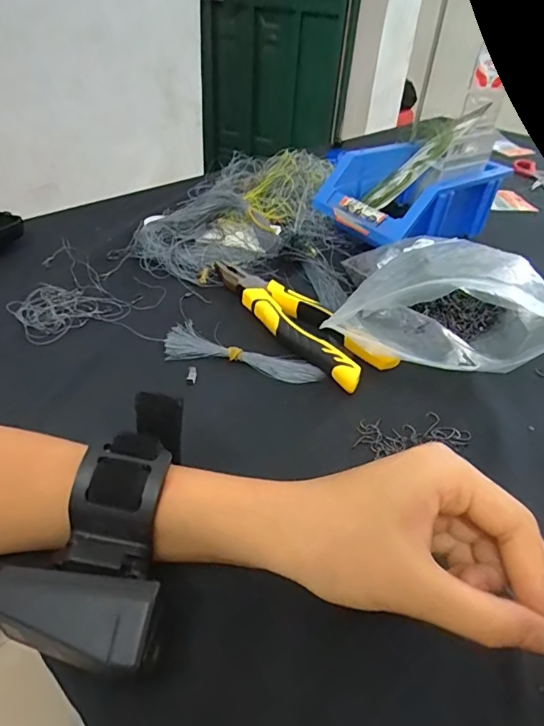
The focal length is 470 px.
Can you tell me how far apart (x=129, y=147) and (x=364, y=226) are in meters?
1.235

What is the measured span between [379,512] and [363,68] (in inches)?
92.76

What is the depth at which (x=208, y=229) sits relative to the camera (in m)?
0.520

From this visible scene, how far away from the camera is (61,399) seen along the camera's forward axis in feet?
1.005

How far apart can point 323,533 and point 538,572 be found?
8.3 cm

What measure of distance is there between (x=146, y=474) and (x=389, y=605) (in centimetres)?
10.8

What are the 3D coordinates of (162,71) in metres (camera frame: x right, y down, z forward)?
(-0.314, -0.832, 1.345)

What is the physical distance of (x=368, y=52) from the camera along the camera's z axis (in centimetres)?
202.5

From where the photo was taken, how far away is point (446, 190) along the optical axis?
463mm

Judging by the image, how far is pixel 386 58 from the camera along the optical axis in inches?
81.10

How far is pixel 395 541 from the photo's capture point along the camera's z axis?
0.175 m

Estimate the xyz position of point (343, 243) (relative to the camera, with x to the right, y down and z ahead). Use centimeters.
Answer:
(8.1, -13.4, 52.7)

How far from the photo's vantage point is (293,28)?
1.999 meters

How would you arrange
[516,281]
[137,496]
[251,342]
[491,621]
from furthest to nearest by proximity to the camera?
[251,342] → [516,281] → [137,496] → [491,621]

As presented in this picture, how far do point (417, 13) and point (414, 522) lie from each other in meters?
2.442

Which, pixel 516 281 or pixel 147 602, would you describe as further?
pixel 516 281

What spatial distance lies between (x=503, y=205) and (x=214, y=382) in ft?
1.779

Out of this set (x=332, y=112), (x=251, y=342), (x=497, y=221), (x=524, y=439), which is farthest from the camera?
(x=332, y=112)

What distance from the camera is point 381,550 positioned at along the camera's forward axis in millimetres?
175

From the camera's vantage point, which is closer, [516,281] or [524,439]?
[516,281]

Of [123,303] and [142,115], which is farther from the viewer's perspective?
[142,115]

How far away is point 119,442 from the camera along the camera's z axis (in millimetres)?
207

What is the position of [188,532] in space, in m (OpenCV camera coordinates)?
(-0.034, 0.070, 0.194)
